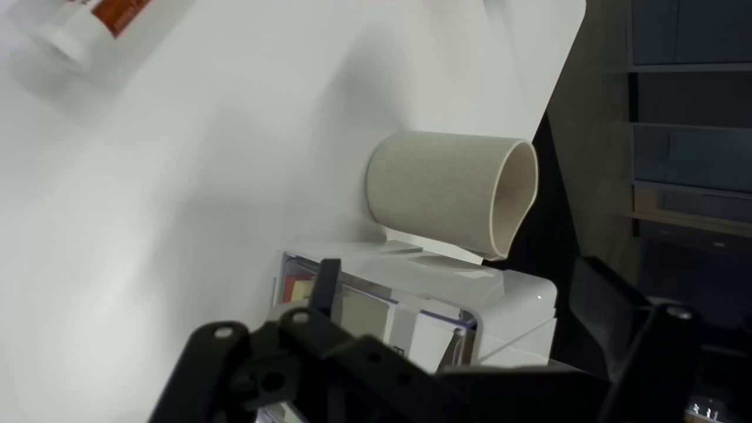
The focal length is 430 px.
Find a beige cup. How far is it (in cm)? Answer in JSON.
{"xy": [450, 183], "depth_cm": 27.1}
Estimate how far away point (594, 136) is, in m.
3.701
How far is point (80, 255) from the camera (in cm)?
18.1
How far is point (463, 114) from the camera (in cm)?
41.9
